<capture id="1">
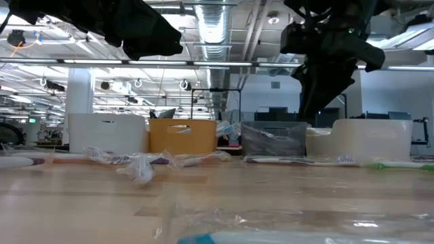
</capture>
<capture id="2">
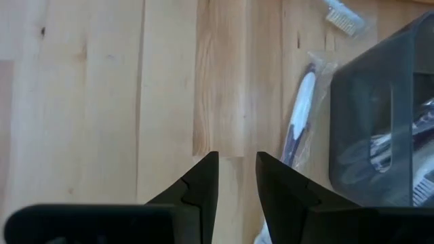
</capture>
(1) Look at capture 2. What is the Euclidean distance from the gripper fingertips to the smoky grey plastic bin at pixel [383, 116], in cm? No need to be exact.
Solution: ~11 cm
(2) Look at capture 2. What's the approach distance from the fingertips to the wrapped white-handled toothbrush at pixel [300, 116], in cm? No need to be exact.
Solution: ~8 cm
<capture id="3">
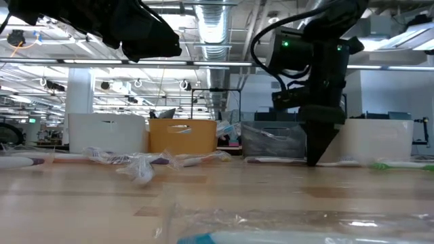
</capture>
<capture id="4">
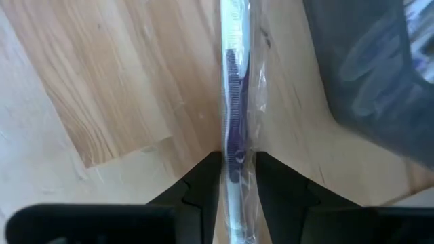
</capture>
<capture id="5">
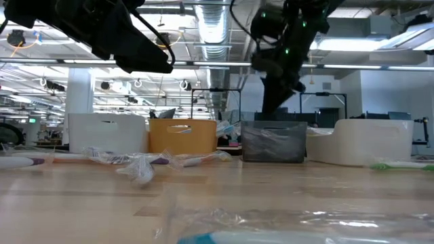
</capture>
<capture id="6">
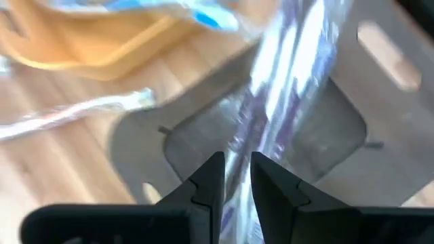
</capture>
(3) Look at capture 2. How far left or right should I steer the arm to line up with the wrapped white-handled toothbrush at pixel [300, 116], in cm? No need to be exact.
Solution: right: 6 cm
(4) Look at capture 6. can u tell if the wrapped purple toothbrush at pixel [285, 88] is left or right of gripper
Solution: right
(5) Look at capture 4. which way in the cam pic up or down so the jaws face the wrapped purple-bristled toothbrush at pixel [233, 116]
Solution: up
